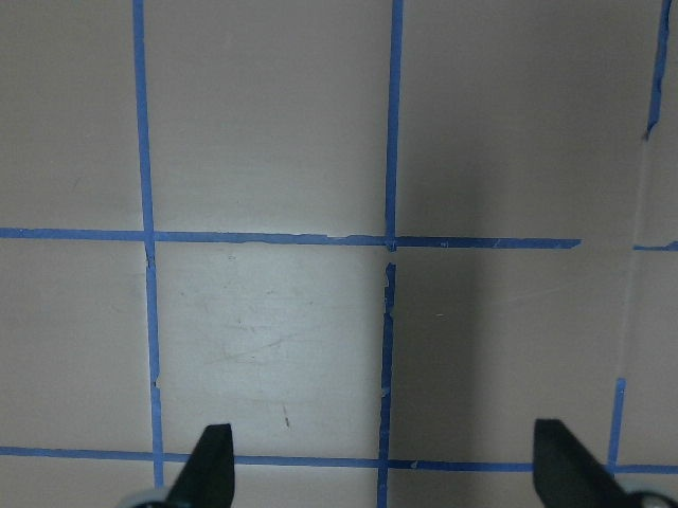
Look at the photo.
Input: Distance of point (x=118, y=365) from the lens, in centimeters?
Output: The depth is 51.2 centimeters.
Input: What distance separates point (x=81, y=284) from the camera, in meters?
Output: Roughly 0.499 meters from the viewpoint.
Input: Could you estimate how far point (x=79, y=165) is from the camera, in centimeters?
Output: About 48.0 centimeters.
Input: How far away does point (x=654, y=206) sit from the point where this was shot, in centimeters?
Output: I'd say 47.5 centimeters.
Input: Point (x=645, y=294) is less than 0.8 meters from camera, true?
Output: yep
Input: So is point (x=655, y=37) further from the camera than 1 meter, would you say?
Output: nope
